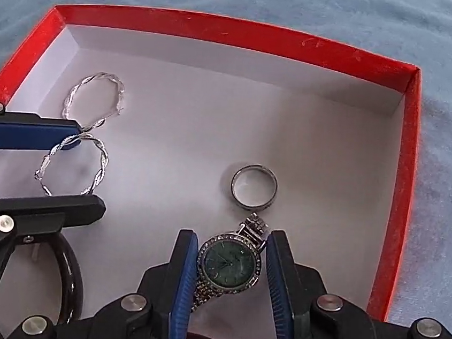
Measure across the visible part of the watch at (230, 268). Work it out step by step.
Real span ≈ 2.4 cm
Edge pixels: (211, 237), (244, 291)
Span in pixels = sqrt((244 - 211)^2 + (291 - 237)^2) = 63 px
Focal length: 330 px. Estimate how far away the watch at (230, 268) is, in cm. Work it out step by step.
Depth = focal length * real span / span in pixels = 330 * 2.4 / 63 = 12.6 cm
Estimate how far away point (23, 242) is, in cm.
10.8
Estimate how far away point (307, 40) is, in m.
0.130
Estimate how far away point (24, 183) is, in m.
0.153
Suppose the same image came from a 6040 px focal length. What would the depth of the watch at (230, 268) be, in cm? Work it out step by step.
Depth = focal length * real span / span in pixels = 6040 * 2.4 / 63 = 230.1 cm
